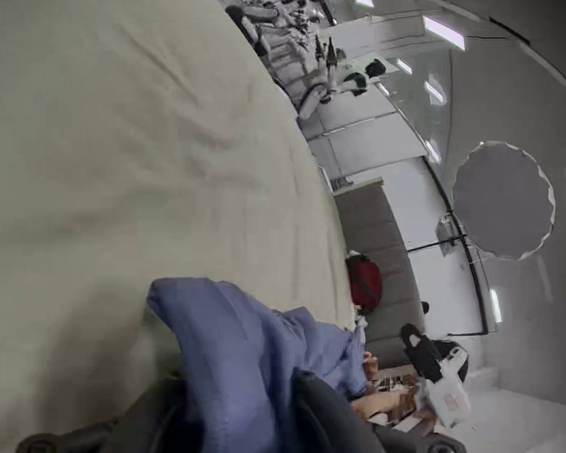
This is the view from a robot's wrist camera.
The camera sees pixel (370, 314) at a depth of 111.7 centimeters.
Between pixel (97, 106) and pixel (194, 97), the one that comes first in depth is pixel (97, 106).
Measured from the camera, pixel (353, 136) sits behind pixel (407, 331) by 295.1 centimeters.
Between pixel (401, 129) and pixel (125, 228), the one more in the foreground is pixel (125, 228).
